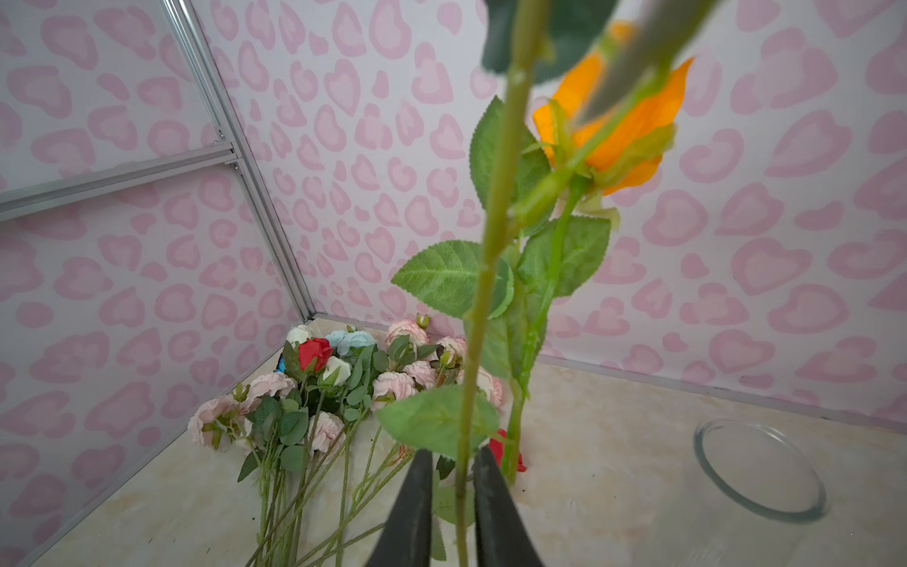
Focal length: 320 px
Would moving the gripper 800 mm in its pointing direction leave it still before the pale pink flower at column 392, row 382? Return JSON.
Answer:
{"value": false}
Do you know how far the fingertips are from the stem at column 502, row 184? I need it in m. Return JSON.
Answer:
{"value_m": 0.077}
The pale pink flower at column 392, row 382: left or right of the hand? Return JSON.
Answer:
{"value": "left"}
